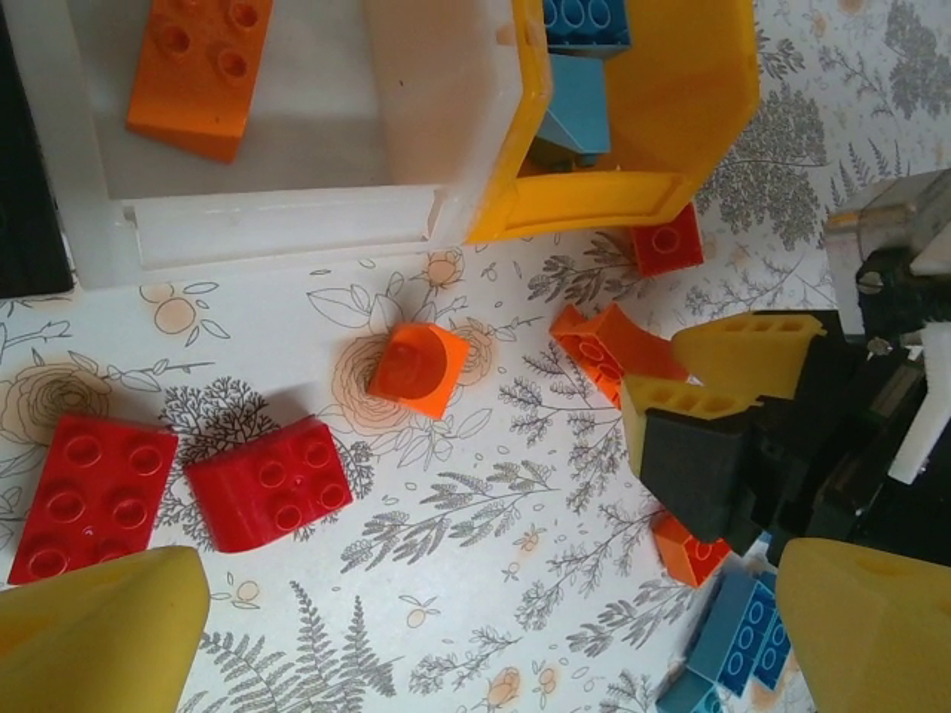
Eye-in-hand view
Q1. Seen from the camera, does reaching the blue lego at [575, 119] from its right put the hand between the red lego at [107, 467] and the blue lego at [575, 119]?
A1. no

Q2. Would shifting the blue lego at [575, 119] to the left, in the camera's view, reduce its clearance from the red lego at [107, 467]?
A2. yes

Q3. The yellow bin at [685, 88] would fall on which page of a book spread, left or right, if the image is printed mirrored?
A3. left

